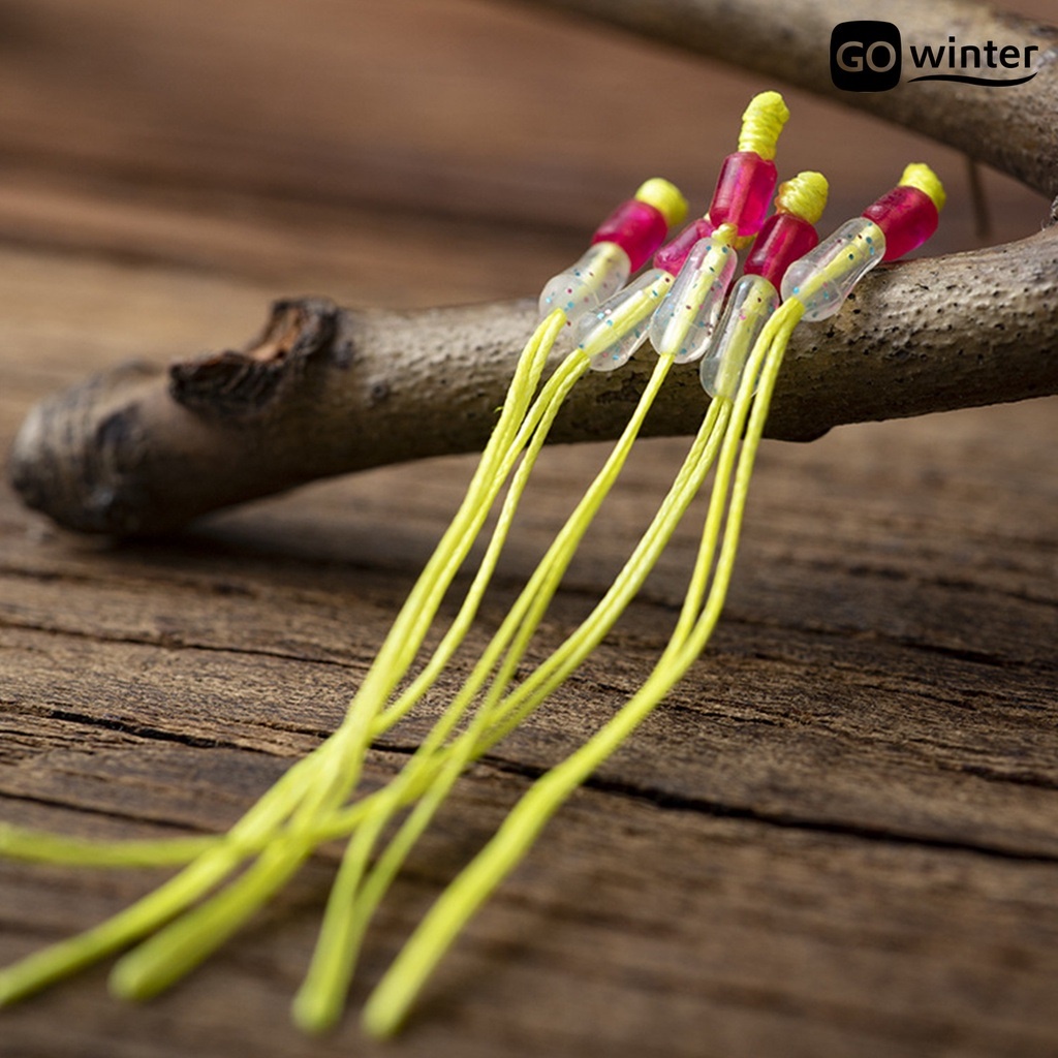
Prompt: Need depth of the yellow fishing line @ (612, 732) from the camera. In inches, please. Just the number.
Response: 3.5

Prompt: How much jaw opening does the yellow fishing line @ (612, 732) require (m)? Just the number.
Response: 0.001

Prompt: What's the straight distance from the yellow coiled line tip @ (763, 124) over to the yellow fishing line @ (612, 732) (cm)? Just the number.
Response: 3.6

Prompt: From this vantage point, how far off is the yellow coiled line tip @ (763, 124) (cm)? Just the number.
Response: 10.4

